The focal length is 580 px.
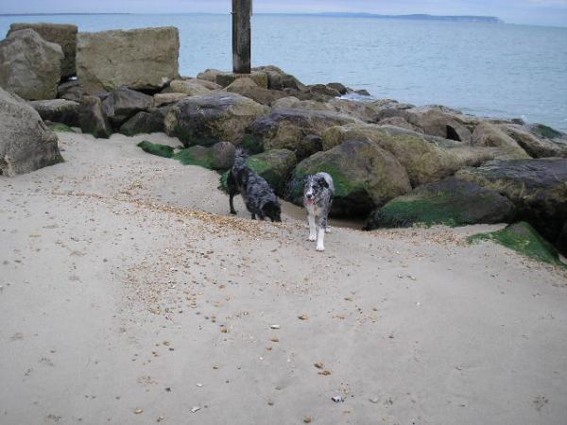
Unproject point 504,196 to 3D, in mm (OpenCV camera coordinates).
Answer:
(3467, -245, 9102)

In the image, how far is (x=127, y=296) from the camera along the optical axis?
18.2ft

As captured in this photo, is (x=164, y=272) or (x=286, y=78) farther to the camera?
(x=286, y=78)

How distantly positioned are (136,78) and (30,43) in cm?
280

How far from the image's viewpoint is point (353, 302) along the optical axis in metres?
6.13

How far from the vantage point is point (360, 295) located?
631 cm

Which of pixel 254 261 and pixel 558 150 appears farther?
pixel 558 150

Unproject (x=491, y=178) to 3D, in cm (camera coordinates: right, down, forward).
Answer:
(350, -58, 973)

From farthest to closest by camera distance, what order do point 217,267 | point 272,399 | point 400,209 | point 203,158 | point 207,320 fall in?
point 203,158, point 400,209, point 217,267, point 207,320, point 272,399

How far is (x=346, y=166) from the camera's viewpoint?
10.0m

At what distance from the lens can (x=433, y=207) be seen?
30.1 feet

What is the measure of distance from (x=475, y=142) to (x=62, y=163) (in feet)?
29.7

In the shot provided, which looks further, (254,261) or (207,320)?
(254,261)

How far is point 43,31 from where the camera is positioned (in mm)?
17141

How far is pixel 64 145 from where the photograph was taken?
11.7 m

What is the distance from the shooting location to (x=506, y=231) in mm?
8375

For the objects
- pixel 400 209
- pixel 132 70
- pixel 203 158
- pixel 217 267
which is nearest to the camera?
pixel 217 267

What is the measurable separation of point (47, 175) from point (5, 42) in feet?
23.0

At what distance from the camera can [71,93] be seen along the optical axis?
1595 cm

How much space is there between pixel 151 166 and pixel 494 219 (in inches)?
255

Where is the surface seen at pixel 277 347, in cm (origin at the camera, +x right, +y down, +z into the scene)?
(-5, 120, 518)

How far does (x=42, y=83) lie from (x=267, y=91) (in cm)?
651

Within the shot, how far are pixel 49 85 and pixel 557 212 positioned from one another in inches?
488
